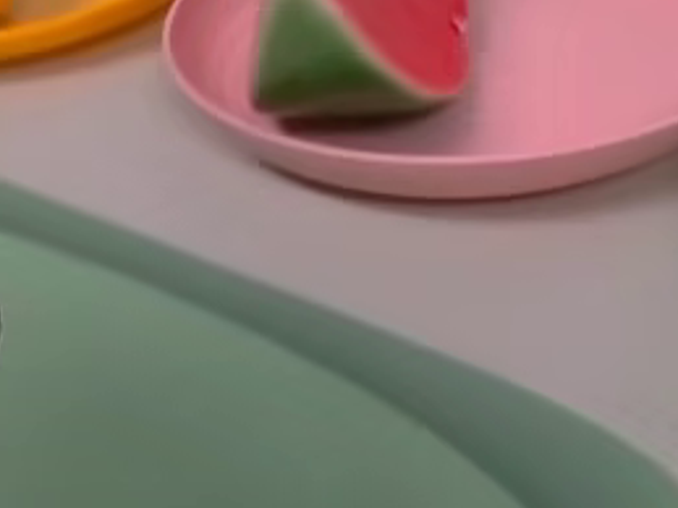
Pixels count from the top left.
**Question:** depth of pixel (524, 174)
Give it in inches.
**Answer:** 10.4 inches

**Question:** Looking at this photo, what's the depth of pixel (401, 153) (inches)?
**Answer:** 11.6 inches

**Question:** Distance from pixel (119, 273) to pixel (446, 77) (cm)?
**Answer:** 11.3 centimetres

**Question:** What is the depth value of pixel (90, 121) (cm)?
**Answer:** 33.6 centimetres

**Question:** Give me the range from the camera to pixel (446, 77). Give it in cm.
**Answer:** 30.8 centimetres

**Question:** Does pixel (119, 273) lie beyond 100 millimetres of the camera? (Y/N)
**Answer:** Y

